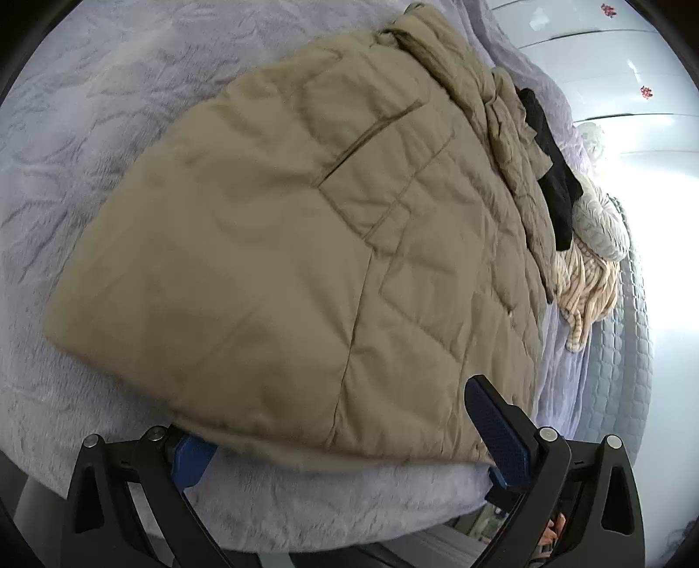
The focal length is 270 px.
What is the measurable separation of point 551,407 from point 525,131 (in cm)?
68.2

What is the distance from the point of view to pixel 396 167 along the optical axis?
151mm

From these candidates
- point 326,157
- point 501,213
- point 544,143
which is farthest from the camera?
point 544,143

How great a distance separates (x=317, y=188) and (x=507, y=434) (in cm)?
13.0

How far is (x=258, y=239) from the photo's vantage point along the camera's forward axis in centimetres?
10.3

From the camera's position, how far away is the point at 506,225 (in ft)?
0.87

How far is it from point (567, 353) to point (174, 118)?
3.199 ft

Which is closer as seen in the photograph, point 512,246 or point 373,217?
point 373,217

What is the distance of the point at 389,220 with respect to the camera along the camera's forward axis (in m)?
0.15

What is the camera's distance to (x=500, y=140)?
0.858ft

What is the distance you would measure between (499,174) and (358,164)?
251mm

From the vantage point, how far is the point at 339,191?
0.13 metres

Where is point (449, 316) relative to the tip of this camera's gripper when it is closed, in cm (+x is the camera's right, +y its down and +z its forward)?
(6.5, -2.1, 4.2)

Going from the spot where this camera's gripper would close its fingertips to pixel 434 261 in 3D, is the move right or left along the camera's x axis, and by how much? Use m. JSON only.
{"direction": "right", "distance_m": 0.054}

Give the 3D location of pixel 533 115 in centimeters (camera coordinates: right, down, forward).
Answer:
(43.4, -43.1, 42.5)

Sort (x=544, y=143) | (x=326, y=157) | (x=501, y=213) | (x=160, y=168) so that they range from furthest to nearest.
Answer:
(x=544, y=143)
(x=501, y=213)
(x=326, y=157)
(x=160, y=168)

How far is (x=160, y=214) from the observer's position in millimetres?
78

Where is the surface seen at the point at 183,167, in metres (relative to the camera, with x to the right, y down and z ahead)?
(-0.067, -0.051, 0.083)

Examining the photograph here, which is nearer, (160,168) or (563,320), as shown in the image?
(160,168)

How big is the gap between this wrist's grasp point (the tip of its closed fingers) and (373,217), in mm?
79

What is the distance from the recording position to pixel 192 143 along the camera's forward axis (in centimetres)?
8.4

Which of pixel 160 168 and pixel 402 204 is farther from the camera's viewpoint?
pixel 402 204

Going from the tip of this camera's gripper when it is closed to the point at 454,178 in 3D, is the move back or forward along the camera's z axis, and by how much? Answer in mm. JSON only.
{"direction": "forward", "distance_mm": 60}

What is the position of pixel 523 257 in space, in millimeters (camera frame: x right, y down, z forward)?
(223, -50, 298)

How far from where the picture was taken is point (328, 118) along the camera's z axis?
122mm

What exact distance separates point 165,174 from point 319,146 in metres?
0.08

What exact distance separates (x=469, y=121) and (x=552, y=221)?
0.48m
